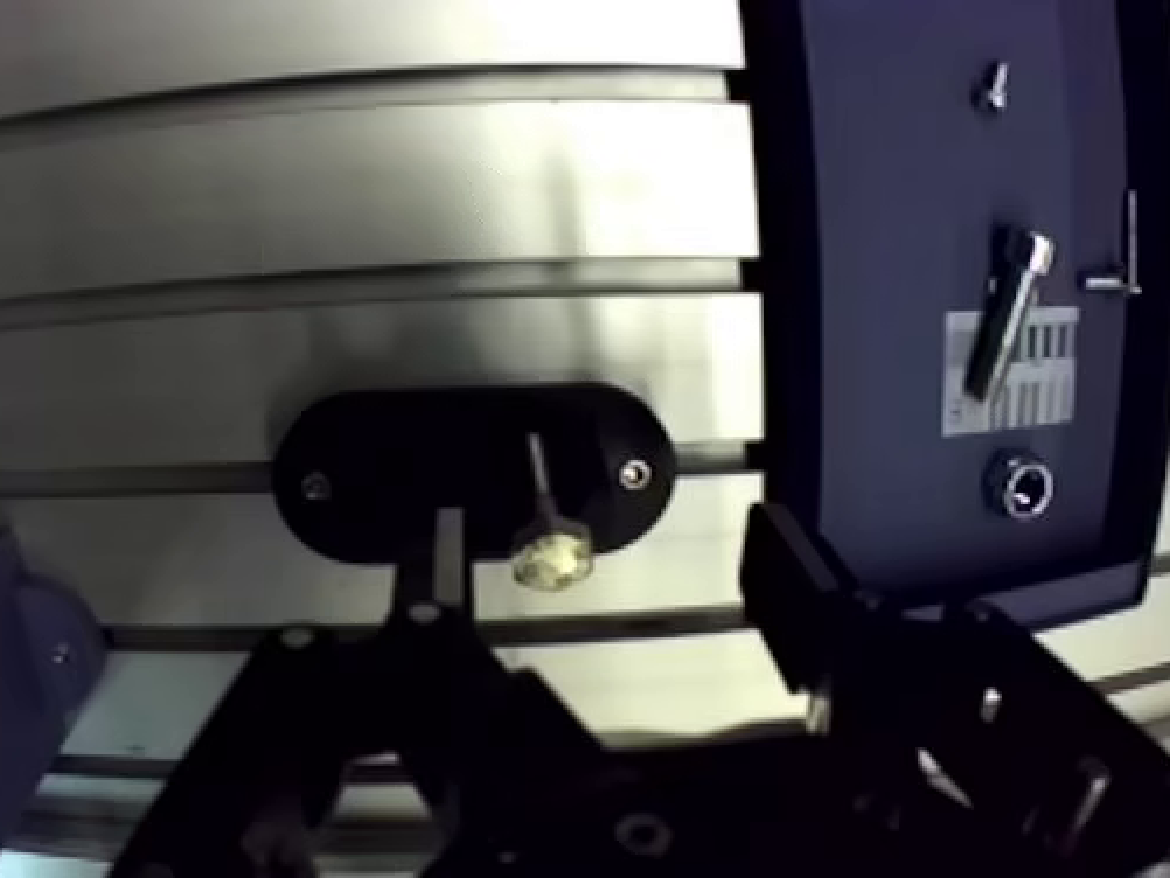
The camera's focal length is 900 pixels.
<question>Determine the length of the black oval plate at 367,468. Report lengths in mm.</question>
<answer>Around 104 mm long.</answer>
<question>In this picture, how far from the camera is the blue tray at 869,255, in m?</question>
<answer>Maybe 0.214 m.</answer>
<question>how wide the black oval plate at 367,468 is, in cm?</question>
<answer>Around 4.3 cm across.</answer>
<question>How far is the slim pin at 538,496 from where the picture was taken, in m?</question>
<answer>It's roughly 0.212 m from the lens.</answer>
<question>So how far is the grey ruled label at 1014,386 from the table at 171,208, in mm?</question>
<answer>Around 239 mm.</answer>
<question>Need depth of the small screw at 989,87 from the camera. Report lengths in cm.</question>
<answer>Maybe 19.6 cm.</answer>
